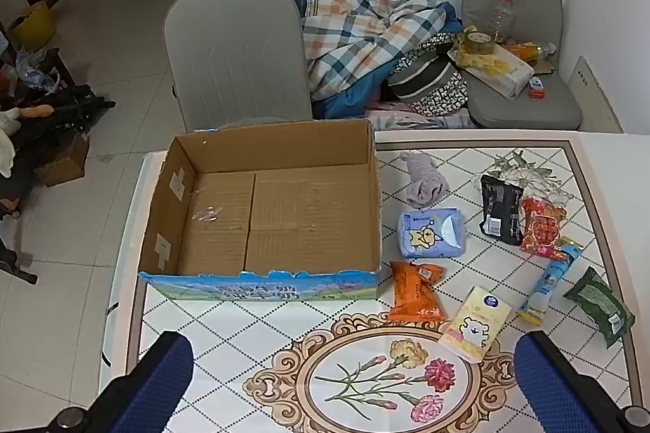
object width the light-blue tissue pack located at (432, 232) = 4 in
the cardboard box located at (65, 167) distance from lens = 62 in
spatial distance the red snack bag located at (414, 298) to the light-blue tissue pack located at (432, 232) = 4 in
distance from camera to the yellow tissue pack located at (482, 315) = 20 in
the cardboard box located at (65, 167) ↔ the yellow tissue pack located at (482, 315) distance = 78 in
